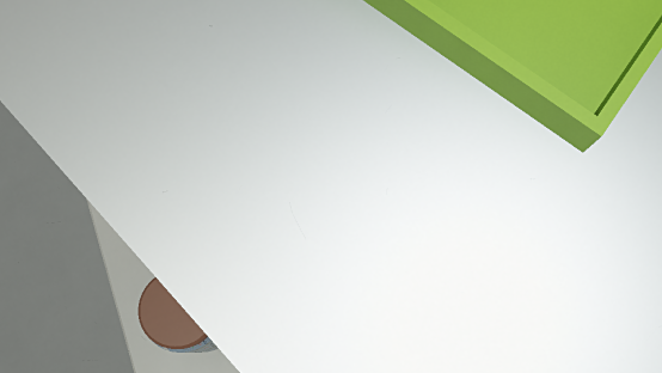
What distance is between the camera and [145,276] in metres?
0.790

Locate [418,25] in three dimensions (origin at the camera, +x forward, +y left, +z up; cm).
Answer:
(22.2, -2.3, 4.2)

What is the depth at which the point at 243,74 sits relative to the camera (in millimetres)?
230

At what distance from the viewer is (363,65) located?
0.755 ft

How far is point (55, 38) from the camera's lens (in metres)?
0.234

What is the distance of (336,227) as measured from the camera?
0.729 feet

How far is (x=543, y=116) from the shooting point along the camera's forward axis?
0.220 m

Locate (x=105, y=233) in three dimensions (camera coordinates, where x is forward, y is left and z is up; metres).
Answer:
(0.798, 0.201, -0.042)

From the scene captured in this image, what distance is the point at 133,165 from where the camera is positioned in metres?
0.227

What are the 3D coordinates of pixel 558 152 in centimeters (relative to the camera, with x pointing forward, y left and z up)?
(22.4, -6.0, 0.9)

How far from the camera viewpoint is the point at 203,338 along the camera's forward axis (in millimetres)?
662

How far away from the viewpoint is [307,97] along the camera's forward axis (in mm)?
229
